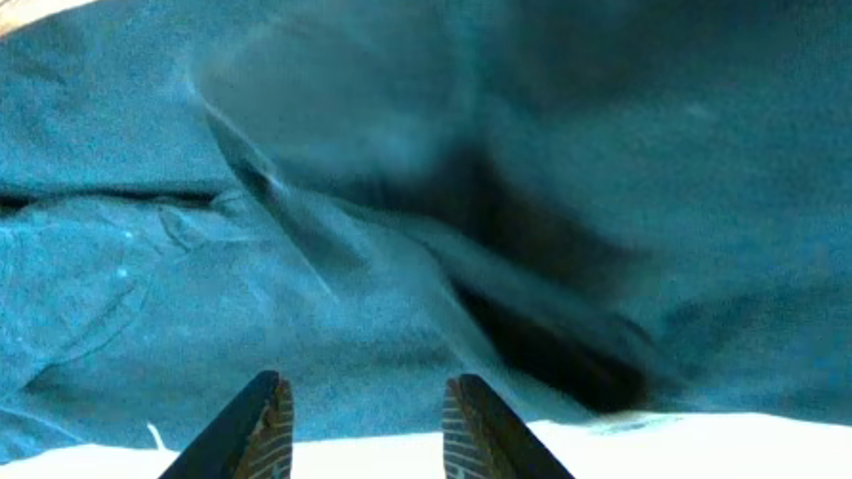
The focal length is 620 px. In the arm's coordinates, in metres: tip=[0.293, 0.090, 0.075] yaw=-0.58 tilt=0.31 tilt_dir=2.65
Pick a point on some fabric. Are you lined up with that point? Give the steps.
Fabric: at (533, 134)
Spot straight below the gripper: (452, 198)
Offset right in the picture ≈ 0.018 m
Offset up in the picture ≈ 0.019 m
Picture right, in the arm's axes = (cos(yaw), sin(yaw)) = (cos(-0.58), sin(-0.58)) = (0.836, -0.548)
Picture up, in the arm's axes = (-sin(yaw), cos(yaw)) = (0.548, 0.836)
Move = offset right * picture right + offset up * picture up = 0.018 * (0.836, -0.548) + 0.019 * (0.548, 0.836) = (0.025, 0.006) m
Goal = tip + move = (0.293, 0.090) + (0.025, 0.006) = (0.318, 0.096) m
Length of the move = sqrt(0.025^2 + 0.006^2) = 0.026 m
Lined up (within 0.02 m)? 0.026 >= 0.02, so no
